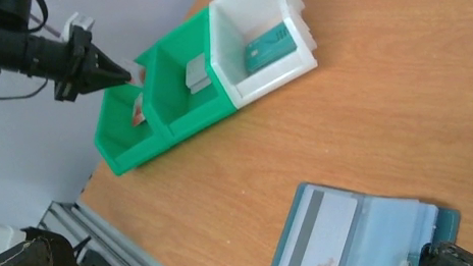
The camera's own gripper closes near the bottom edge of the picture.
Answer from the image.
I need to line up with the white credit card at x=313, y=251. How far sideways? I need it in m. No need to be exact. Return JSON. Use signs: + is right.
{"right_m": 0.07}

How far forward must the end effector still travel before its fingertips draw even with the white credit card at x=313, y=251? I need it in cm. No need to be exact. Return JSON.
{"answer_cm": 21}

